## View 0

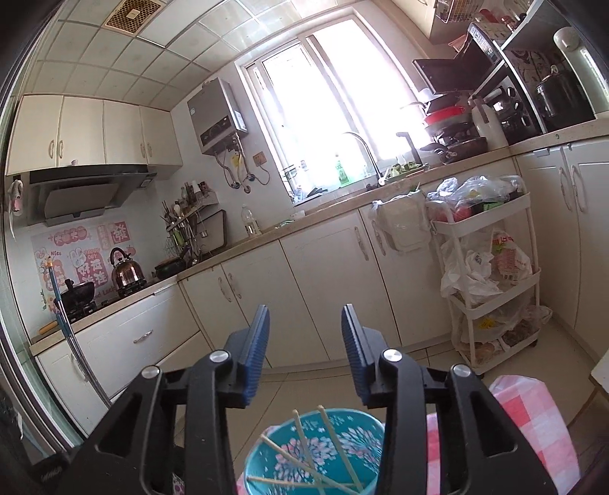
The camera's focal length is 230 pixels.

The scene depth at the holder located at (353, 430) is 0.19 meters.
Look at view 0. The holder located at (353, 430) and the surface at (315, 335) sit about 0.96 meters from each other.
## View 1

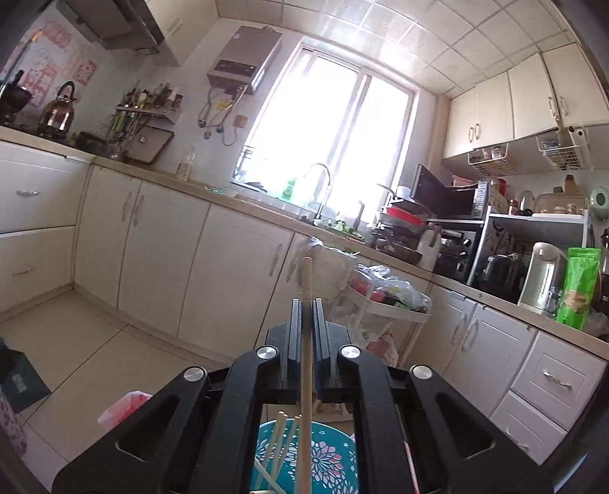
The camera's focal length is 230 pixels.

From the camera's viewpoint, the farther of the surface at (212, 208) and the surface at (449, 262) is the surface at (449, 262).
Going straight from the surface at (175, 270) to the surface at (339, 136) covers 1.42 meters.
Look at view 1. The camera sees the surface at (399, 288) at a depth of 0.78 meters.
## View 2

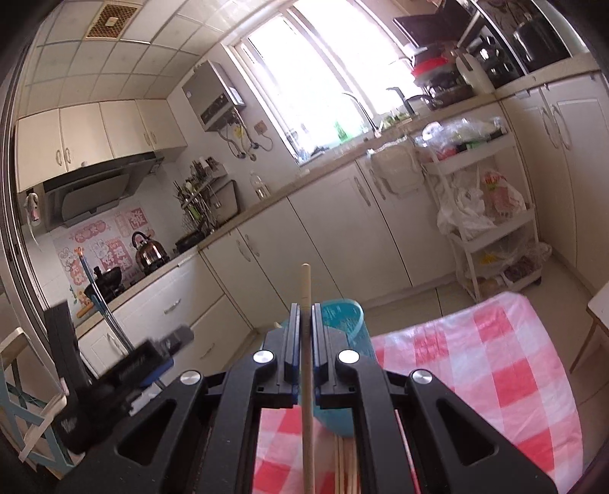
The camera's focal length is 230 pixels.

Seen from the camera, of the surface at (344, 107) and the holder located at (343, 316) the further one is the surface at (344, 107).
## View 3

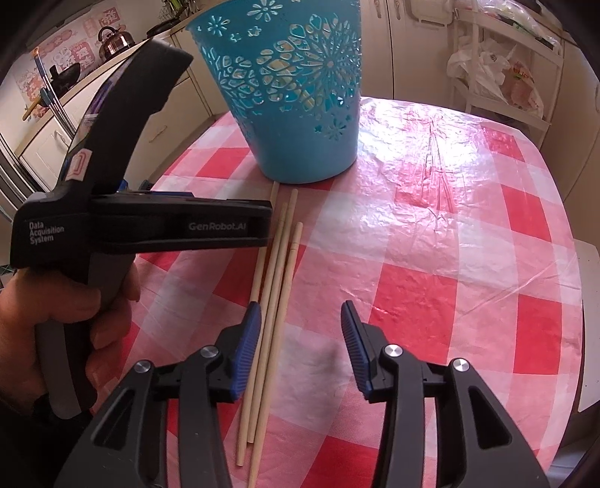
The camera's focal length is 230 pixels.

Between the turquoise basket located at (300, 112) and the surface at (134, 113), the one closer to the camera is the surface at (134, 113).
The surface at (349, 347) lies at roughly 0.10 meters from the camera.
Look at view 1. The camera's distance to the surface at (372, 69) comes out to 1.55 meters.
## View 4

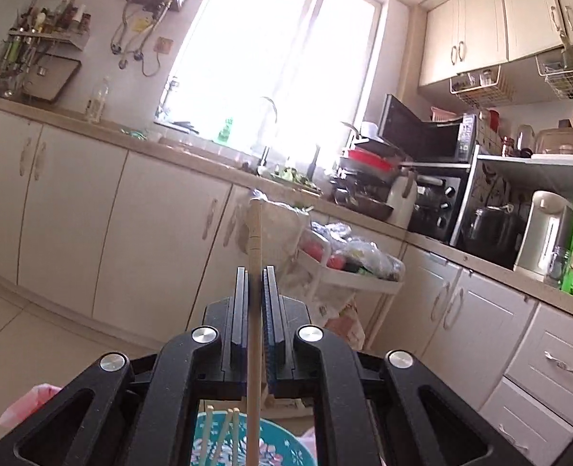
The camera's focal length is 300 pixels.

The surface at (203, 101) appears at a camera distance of 1.44 meters.
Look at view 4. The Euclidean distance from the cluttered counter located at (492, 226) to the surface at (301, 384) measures 1.22 meters.
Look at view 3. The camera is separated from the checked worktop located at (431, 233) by 0.15 meters.
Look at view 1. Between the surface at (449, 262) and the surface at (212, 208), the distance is 1.28 meters.
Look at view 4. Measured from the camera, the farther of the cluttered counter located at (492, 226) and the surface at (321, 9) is the surface at (321, 9).
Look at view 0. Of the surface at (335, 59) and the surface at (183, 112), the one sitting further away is the surface at (183, 112).
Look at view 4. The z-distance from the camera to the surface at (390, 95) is 1.35 meters.
